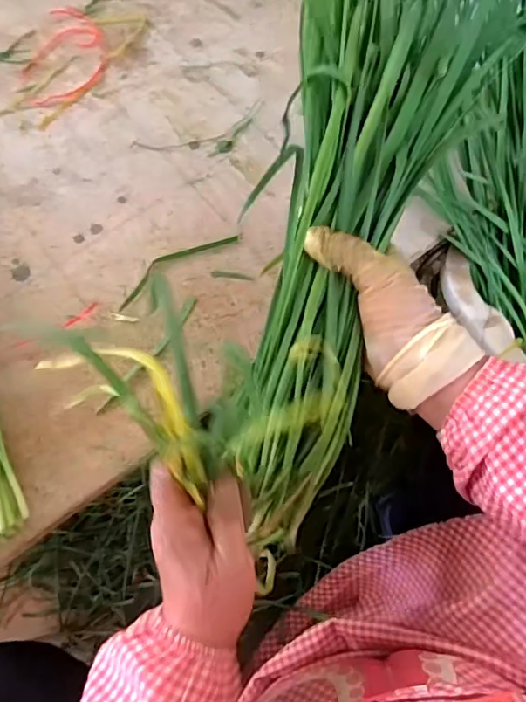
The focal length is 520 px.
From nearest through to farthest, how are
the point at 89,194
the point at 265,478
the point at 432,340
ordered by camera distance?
the point at 432,340 < the point at 265,478 < the point at 89,194

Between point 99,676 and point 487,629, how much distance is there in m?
0.25

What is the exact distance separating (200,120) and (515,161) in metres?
0.32

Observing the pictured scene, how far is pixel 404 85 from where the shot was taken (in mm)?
343

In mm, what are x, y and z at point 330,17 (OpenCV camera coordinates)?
(43, -213, 348)

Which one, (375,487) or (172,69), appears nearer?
(172,69)

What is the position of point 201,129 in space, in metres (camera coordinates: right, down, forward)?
(-0.065, -0.230, 0.561)

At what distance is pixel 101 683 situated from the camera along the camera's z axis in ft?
0.94

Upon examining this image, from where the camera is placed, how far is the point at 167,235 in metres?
0.51

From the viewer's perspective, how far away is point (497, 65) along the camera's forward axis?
1.530 ft

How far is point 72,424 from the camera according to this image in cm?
43.8

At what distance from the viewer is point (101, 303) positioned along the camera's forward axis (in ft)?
1.58

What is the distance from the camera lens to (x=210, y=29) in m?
0.62

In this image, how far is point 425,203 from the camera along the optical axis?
48.7 cm

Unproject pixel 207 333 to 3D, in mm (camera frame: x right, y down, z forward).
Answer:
(-50, -14, 467)

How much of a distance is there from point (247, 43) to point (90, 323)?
1.205 ft

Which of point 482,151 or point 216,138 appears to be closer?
point 482,151

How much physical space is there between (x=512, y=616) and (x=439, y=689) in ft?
0.25

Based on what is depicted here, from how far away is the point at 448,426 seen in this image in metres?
0.32

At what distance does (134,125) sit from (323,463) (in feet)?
1.38

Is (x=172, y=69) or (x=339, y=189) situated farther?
(x=172, y=69)

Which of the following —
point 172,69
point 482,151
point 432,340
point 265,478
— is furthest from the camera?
point 172,69

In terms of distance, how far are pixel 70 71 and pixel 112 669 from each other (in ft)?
1.98
